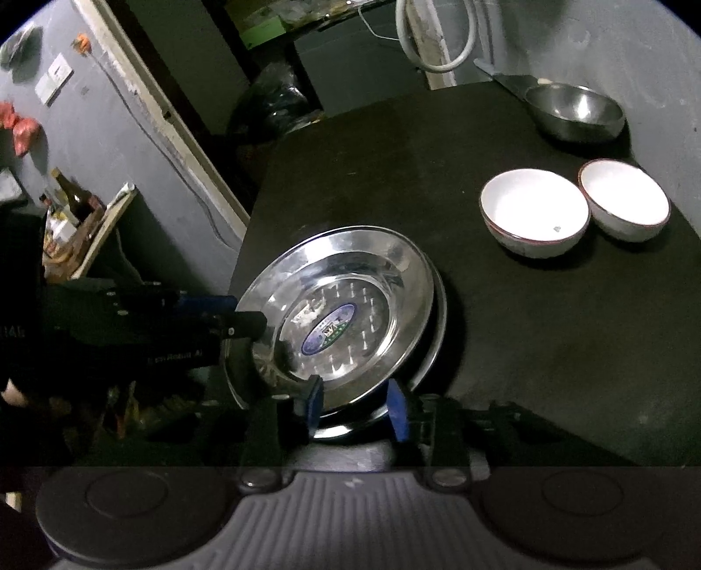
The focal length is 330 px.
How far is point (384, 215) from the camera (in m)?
0.314
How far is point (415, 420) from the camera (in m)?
0.094
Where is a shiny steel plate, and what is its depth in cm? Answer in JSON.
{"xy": [344, 303], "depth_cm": 21.6}
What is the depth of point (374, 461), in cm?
18.5
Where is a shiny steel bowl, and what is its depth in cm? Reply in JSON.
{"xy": [570, 113], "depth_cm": 28.4}
